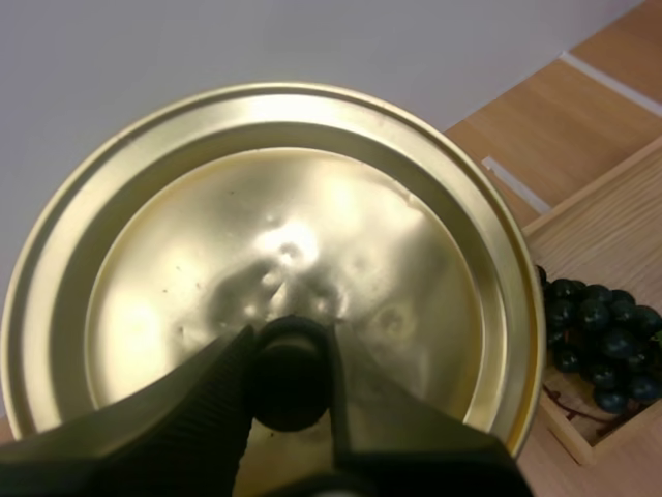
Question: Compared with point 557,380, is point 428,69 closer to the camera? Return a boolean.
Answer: False

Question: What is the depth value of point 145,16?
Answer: Around 8.6 inches.

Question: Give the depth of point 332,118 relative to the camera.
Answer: Around 6.5 inches.

